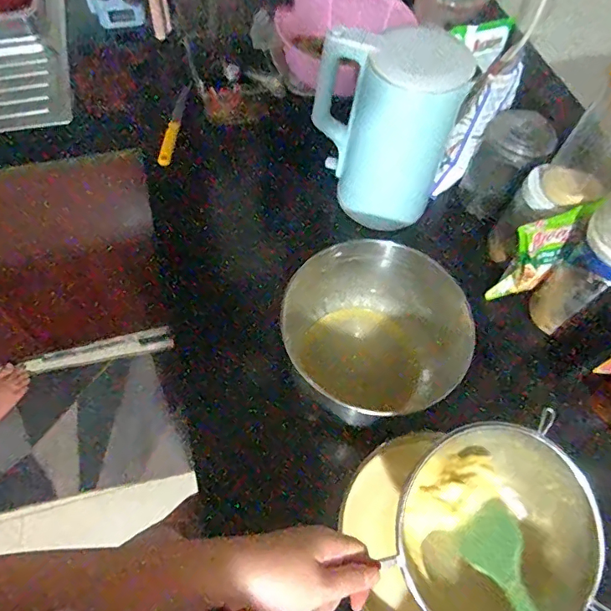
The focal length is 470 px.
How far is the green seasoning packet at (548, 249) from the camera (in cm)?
65.1
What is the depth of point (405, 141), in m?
0.628
